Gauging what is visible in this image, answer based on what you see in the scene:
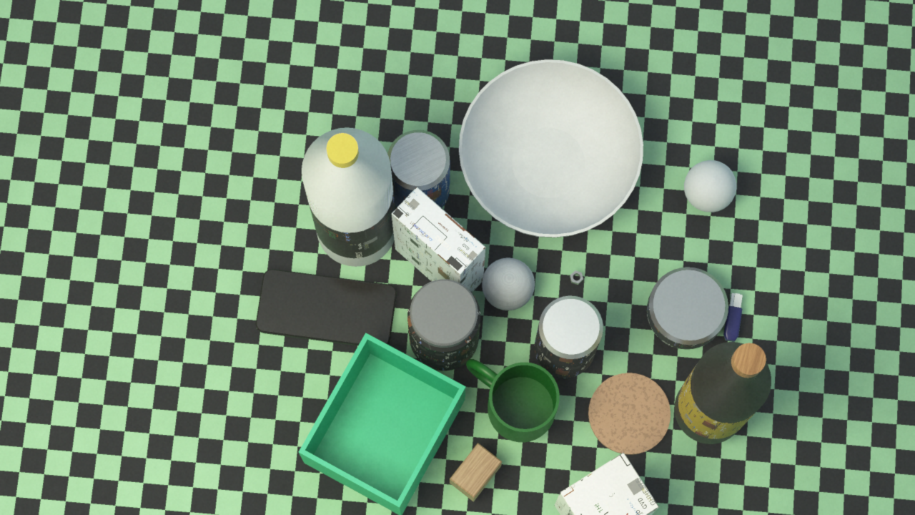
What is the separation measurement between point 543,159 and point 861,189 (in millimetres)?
352

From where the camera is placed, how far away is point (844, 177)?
7.399 ft

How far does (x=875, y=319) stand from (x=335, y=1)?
69.4cm

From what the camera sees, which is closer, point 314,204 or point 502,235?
point 314,204

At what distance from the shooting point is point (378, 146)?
2.009 meters

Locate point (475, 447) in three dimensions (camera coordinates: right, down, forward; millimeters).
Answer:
(19, 199, 2146)

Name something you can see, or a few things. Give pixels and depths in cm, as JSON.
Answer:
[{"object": "box", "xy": [437, 242], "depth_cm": 207.3}, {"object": "bowl", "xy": [550, 148], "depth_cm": 225.7}]

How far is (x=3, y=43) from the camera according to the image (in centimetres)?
228.6

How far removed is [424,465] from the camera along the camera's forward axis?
2125mm

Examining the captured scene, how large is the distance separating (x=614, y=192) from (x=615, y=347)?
16.9cm

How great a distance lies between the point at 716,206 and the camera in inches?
86.86

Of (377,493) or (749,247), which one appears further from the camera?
(749,247)

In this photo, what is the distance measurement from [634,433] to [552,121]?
35.7cm

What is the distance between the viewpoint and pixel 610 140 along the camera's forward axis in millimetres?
2244

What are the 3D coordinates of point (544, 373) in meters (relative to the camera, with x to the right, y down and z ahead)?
(0.090, 0.120, 2.130)

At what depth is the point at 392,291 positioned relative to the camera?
2.216m

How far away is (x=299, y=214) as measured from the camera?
7.359 ft
